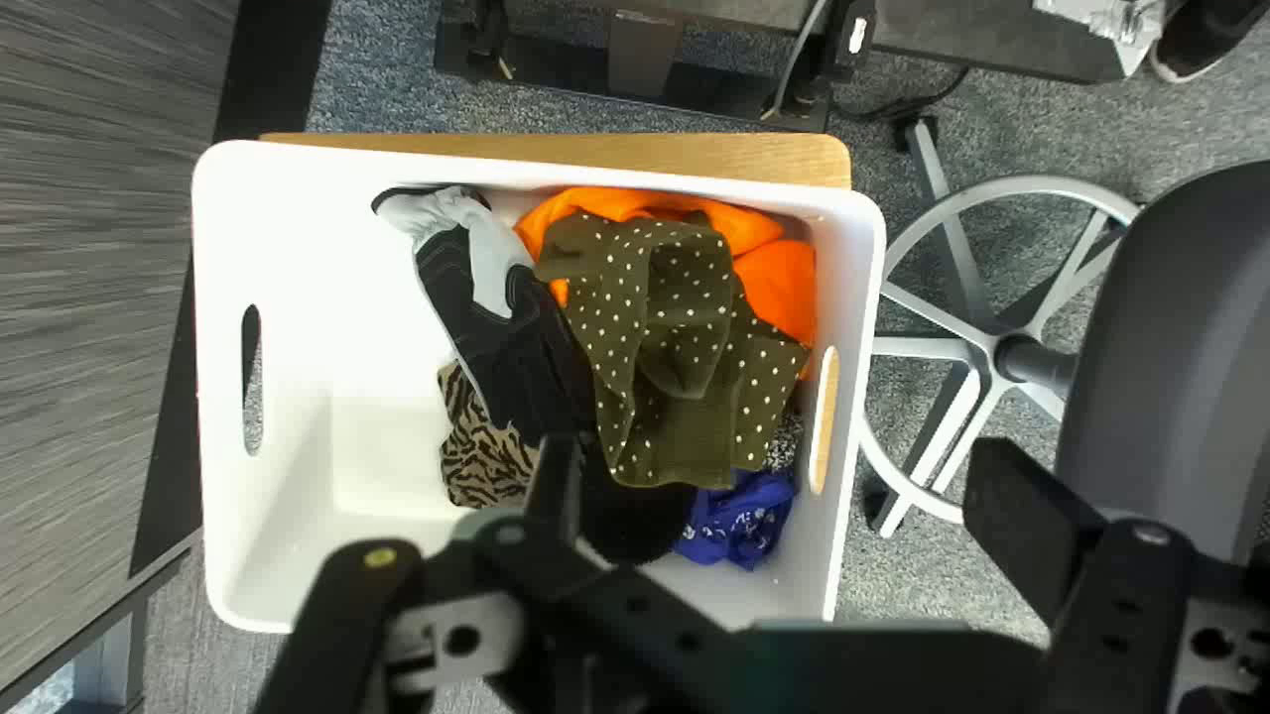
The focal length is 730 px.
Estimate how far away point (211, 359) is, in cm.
43.6
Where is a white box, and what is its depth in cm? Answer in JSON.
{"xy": [288, 188], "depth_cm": 46.3}
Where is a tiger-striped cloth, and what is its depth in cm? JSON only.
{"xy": [481, 451], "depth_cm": 55.6}
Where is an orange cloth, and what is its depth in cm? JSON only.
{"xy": [779, 290], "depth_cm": 50.7}
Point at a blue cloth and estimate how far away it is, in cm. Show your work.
Pixel: (739, 522)
Endpoints: (699, 493), (780, 534)
Size in pixels = √((780 − 699)² + (534 − 493)²) = 91 px
Physical size ≈ 7.1 cm
Distance from the camera = focal length × physical size / size in pixels = 730 × 7.1 / 91 = 57.0 cm
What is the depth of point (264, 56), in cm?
101.9
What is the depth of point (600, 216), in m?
0.48
